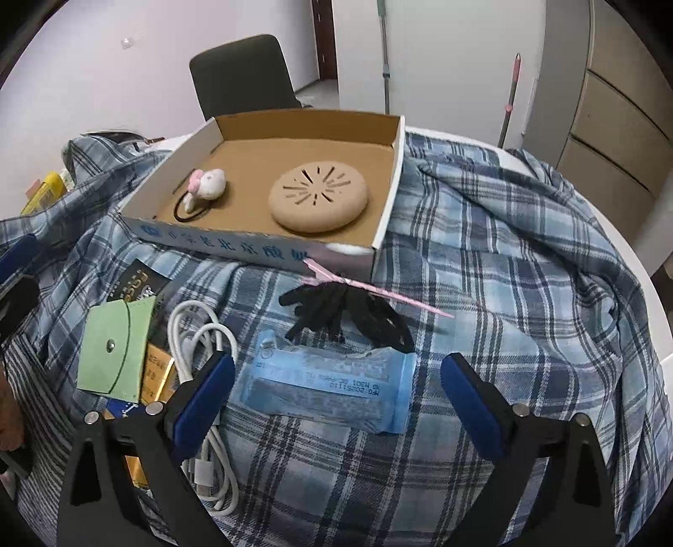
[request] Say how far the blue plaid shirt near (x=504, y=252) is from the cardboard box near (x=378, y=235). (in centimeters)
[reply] 11.9cm.
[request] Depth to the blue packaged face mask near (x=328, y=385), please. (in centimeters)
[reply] 10.8cm.
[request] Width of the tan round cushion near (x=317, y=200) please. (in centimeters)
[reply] 7.9cm.
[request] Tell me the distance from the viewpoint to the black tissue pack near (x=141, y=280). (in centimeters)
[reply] 15.4cm.
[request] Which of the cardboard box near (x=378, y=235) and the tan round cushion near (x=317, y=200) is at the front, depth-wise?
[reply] The cardboard box.
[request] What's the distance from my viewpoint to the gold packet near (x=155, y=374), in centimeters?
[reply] 11.3cm.
